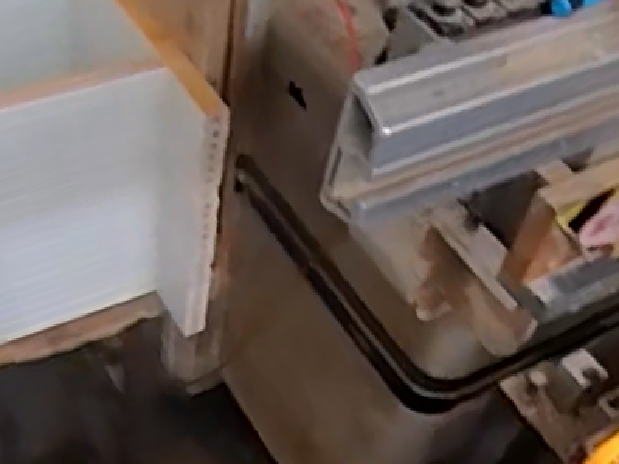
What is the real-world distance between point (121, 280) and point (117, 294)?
0.022m

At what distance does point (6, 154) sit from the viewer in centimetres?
80.0

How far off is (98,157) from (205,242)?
14.1cm

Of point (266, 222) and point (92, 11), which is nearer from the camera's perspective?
point (92, 11)

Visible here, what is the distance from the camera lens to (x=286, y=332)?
1.330 m

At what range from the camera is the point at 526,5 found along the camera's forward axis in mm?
486

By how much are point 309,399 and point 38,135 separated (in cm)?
65.2

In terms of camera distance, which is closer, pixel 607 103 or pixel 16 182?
pixel 607 103

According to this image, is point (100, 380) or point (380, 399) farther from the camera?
point (100, 380)

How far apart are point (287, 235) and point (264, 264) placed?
0.084 m

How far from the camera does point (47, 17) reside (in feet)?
3.314

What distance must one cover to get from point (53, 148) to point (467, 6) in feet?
1.535

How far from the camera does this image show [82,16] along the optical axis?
3.335 ft

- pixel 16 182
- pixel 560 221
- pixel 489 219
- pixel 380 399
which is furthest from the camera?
pixel 380 399

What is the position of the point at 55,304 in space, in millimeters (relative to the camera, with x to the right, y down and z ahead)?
(-279, 80, 991)

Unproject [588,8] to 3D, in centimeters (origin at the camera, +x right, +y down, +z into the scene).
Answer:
(14.1, -11.3, 49.1)

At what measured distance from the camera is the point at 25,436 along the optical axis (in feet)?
5.548

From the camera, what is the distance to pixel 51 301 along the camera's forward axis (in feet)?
3.237

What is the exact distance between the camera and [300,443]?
134.3 centimetres

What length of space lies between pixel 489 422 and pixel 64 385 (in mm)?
1093

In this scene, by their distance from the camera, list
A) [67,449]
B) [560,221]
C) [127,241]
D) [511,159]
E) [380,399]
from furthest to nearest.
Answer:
[67,449]
[380,399]
[127,241]
[560,221]
[511,159]

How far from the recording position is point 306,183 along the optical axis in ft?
4.077

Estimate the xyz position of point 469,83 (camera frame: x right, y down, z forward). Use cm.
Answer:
(7.5, -7.0, 44.8)
